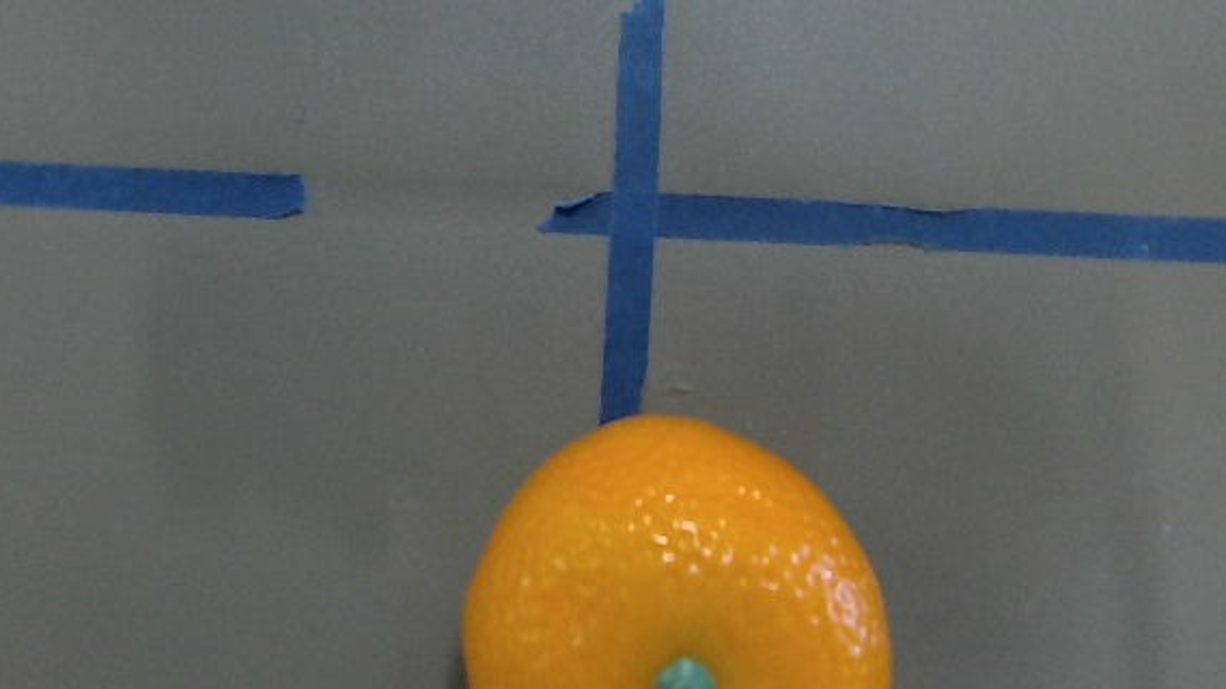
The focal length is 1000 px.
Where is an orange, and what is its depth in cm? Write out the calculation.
Location: (671, 588)
Edge pixels: (475, 578), (873, 578)
Apparent size = 873 - 475 = 398 px
Real size ≈ 6.9 cm
Depth = focal length · real size / apparent size = 1000 · 6.9 / 398 = 17.3 cm
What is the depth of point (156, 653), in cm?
20.9
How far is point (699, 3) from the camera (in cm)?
22.6
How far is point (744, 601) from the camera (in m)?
0.158
